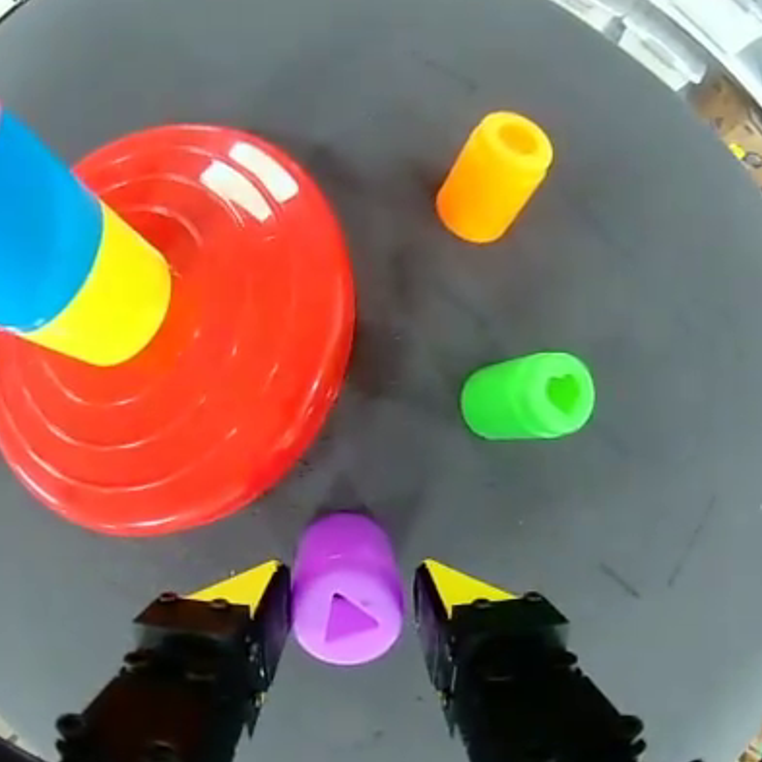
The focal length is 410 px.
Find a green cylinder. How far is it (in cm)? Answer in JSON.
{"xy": [536, 394], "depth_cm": 10.3}
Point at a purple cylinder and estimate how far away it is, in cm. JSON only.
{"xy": [346, 578], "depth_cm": 9.9}
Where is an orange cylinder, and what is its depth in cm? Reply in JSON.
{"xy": [501, 165], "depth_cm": 10.8}
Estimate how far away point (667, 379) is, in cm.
16.2
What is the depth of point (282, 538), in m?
0.15
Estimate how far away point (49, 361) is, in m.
0.12
